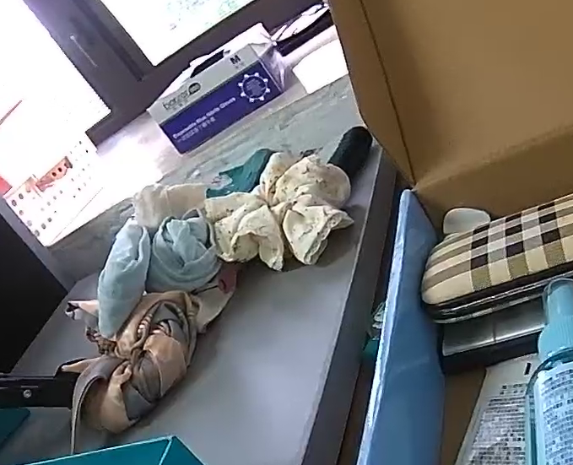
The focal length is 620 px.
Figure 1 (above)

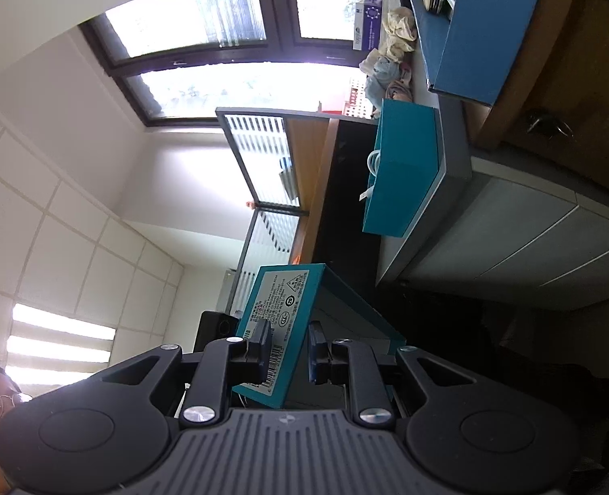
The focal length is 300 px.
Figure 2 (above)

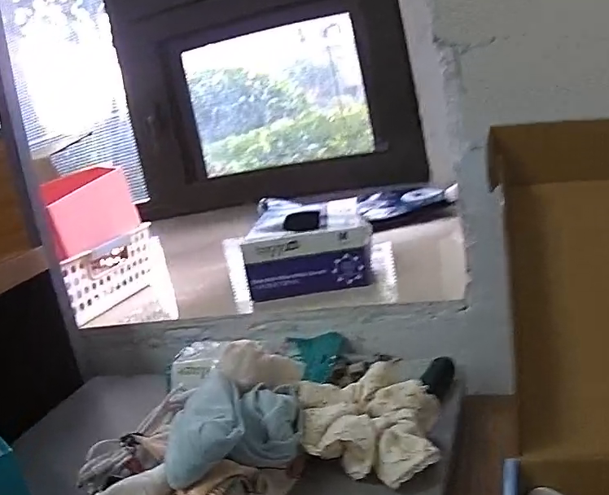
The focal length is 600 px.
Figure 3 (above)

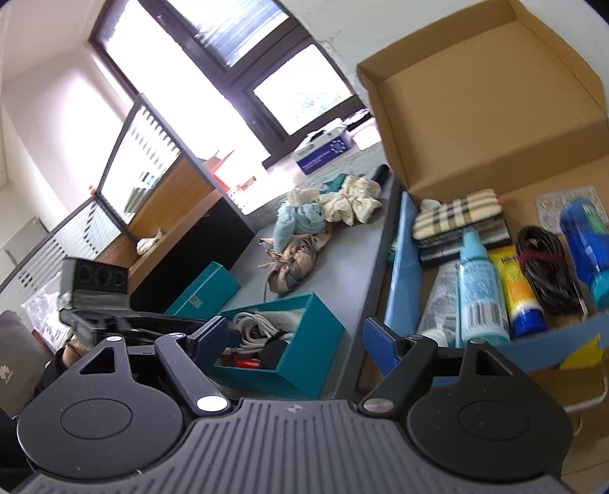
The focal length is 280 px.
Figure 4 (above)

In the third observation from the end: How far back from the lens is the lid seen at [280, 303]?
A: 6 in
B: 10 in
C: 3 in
A: 6 in
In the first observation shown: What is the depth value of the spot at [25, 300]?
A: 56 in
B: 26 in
B: 26 in
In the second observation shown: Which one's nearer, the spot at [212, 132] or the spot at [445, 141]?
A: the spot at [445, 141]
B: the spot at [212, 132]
A: the spot at [445, 141]
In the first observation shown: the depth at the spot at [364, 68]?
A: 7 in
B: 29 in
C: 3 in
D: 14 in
D: 14 in
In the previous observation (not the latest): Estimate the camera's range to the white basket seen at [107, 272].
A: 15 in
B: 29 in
B: 29 in
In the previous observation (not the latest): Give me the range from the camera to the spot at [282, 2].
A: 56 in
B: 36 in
A: 56 in
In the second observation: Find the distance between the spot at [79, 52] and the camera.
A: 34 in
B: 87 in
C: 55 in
C: 55 in
